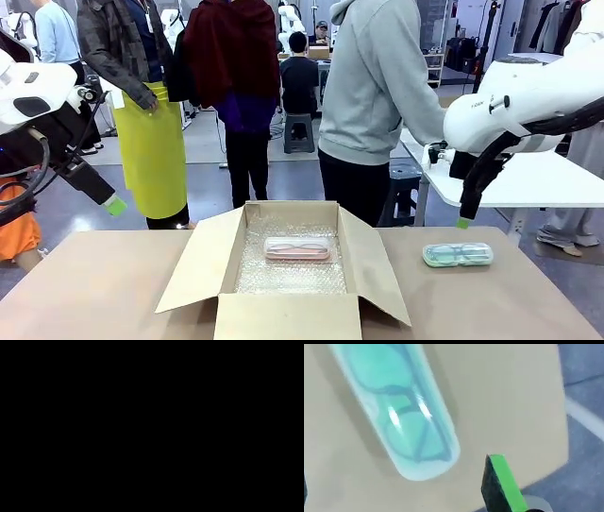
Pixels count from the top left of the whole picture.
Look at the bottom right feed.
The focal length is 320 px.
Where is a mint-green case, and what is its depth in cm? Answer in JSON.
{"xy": [391, 394], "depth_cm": 25.0}
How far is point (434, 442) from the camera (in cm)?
26.9
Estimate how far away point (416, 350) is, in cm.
24.4
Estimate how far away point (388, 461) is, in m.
0.295
